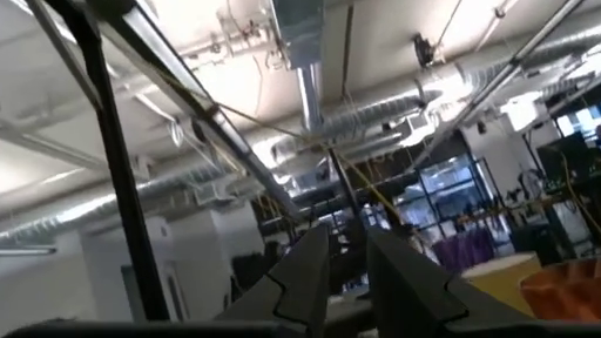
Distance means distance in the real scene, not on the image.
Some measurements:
dist pixel column 423, row 97 to pixel column 565, row 216	222 cm
farther from lens, pixel column 423, row 97 or pixel column 247, row 32	Pixel column 423, row 97
lens-to-pixel column 291, row 290 distance	7 cm
pixel column 565, row 216 camera range	403 cm
measured depth of pixel column 478, row 160	536 cm
straight-line distance pixel column 275, row 153 to pixel column 247, row 32	233 cm
distance pixel column 55, row 220 to pixel column 478, row 160	573 cm
pixel column 275, row 153 distance from lens	543 cm
